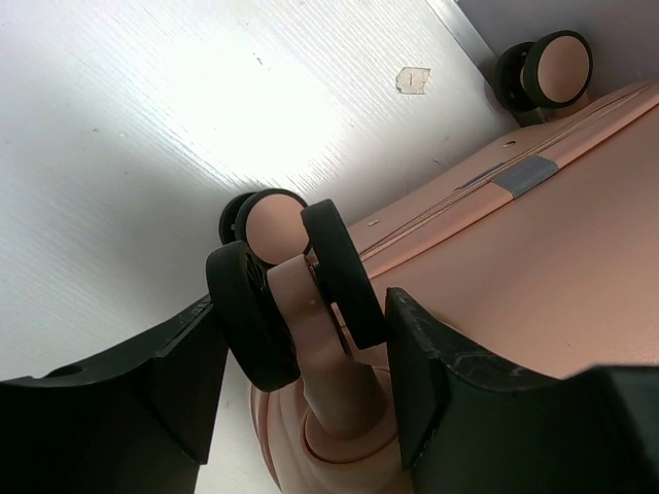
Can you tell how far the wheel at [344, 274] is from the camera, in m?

0.120

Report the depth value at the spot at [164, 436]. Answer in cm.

8.4

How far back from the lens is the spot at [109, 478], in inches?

2.7

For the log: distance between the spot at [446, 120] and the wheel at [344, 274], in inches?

10.2

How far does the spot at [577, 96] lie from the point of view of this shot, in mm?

299

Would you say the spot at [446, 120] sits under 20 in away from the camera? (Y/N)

Y

